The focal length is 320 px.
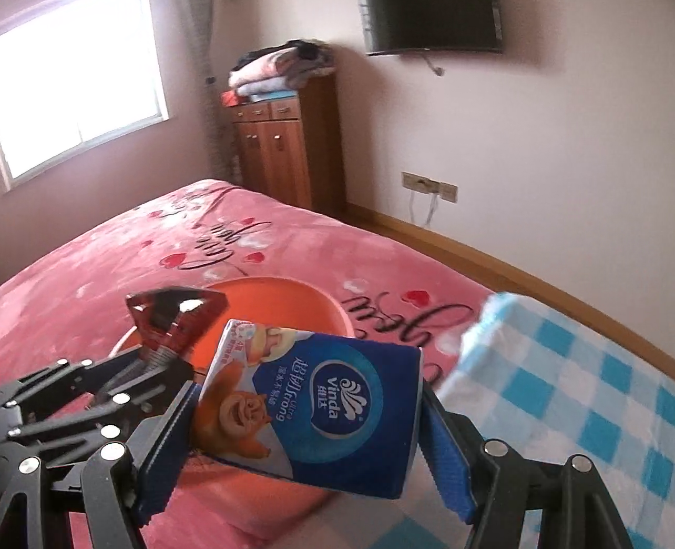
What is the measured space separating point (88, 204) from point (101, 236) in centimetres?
111.4

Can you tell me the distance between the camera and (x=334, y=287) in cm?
66.8

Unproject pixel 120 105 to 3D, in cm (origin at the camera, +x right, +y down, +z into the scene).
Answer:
(-159.8, -134.1, 180.2)

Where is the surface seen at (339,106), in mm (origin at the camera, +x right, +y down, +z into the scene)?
(29, -1036, 1805)

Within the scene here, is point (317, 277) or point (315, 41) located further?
point (315, 41)

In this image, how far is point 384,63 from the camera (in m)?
1.427

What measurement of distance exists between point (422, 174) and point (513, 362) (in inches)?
56.76

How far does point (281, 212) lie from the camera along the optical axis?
1.010 meters

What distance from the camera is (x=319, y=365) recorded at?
101 mm

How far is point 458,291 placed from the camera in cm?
62.4

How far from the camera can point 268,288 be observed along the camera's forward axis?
0.310 m

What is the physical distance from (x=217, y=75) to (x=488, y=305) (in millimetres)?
2568

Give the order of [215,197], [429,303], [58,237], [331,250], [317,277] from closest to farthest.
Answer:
[429,303]
[317,277]
[331,250]
[215,197]
[58,237]

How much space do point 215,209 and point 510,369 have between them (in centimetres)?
109.4

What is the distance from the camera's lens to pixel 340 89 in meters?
1.725

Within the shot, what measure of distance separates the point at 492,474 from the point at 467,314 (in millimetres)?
543

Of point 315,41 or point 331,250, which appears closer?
point 331,250

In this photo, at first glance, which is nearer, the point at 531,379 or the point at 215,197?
the point at 531,379

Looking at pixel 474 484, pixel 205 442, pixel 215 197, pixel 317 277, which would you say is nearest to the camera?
pixel 474 484

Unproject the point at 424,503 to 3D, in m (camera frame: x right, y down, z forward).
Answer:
(0.082, 0.197, 0.224)

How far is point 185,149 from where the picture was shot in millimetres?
2233

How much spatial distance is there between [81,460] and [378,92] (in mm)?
1847

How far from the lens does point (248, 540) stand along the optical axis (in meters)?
0.271
